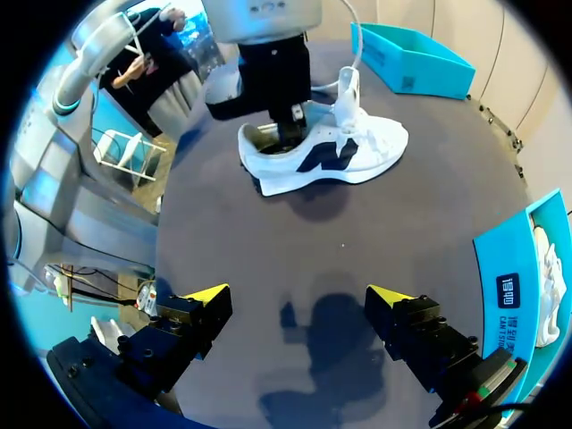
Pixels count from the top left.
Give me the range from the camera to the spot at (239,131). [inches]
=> The camera is 9.2 in from the spot at (239,131).
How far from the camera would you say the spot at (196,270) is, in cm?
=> Depth: 30.4 cm.
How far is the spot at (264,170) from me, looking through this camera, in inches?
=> It's roughly 10.7 in from the lens.
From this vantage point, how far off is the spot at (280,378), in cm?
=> Looks like 21.7 cm.
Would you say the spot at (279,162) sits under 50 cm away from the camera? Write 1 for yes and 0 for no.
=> 1
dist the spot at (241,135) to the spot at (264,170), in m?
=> I'd say 0.064 m.
